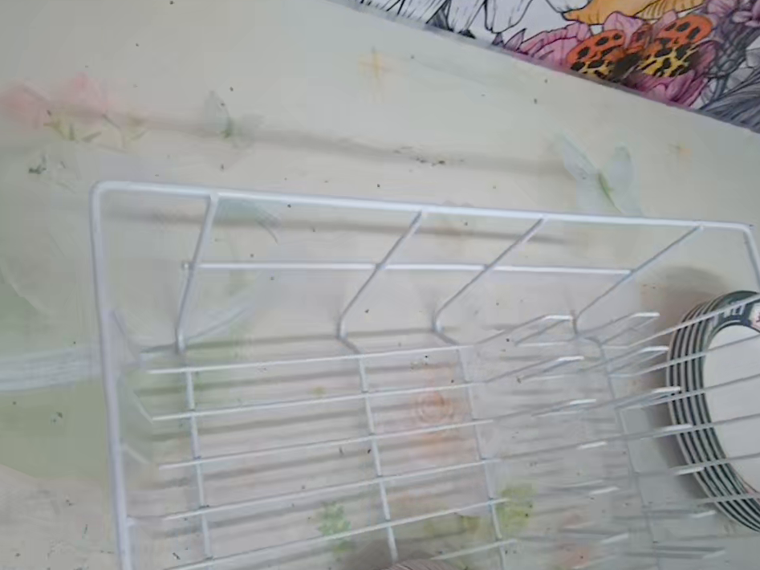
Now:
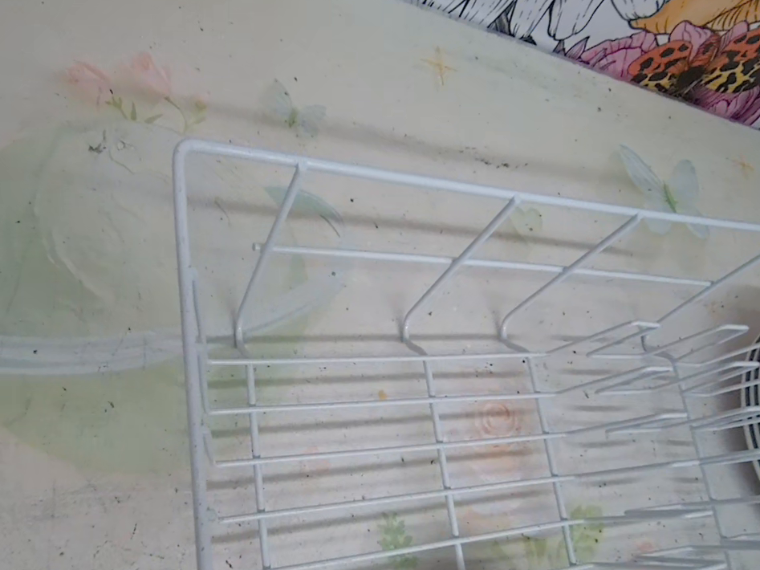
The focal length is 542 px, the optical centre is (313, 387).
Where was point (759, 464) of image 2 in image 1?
[681, 437]
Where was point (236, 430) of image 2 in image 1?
[179, 433]
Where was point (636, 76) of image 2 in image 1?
[575, 64]
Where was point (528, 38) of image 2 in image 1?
[466, 32]
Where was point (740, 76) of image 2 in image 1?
[674, 61]
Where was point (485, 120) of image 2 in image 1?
[420, 118]
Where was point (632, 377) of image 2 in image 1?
[556, 364]
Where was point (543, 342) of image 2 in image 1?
[476, 332]
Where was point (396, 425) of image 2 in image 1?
[335, 419]
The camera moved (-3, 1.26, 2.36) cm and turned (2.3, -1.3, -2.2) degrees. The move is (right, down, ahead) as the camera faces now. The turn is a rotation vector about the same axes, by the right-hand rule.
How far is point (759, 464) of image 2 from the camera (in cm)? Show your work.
Same point in image 1: (681, 437)
Lens distortion: small
Corrected for the turn = (681, 437) rotated by (-2.3, 1.3, 2.2) degrees = (699, 475)
Shift in x = 699 − 759 = -60 px
Pixels from centre = 699 − 313 = 386 px
Depth = (focal length × move right − pixels from centre × move ahead) ÷ shift = (542 × (-3) − 386 × 2.36) ÷ (-60) = (-1626 − 910.96) ÷ (-60) = -2536.96 ÷ (-60) = 42.3 cm
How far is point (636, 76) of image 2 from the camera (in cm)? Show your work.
Same point in image 1: (575, 64)
Lens distortion: small, but non-square pixels can throw off triangulation
Estimated depth ≈ 55.5 cm
